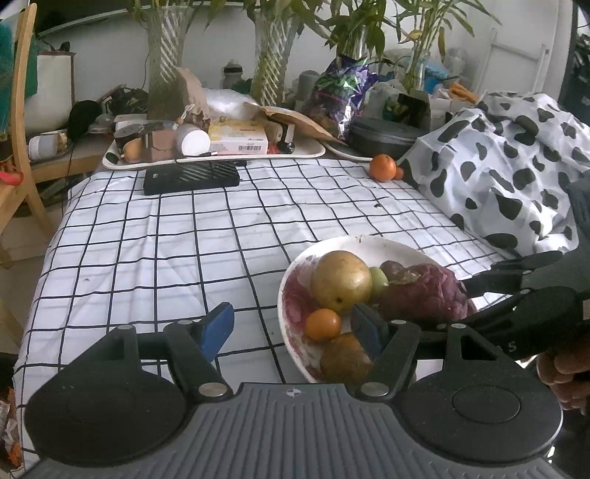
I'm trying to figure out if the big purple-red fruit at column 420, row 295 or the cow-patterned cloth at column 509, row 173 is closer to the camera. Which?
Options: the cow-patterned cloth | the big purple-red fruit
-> the big purple-red fruit
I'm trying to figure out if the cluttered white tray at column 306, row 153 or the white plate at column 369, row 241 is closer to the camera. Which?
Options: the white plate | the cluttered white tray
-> the white plate
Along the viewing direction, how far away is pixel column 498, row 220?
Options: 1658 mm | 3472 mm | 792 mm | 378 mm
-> 378 mm
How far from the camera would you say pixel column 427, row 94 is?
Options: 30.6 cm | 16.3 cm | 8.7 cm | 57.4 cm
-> 57.4 cm
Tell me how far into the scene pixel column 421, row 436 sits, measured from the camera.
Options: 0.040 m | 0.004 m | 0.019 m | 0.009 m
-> 0.040 m
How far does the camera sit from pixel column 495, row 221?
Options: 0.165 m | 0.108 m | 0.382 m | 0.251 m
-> 0.382 m
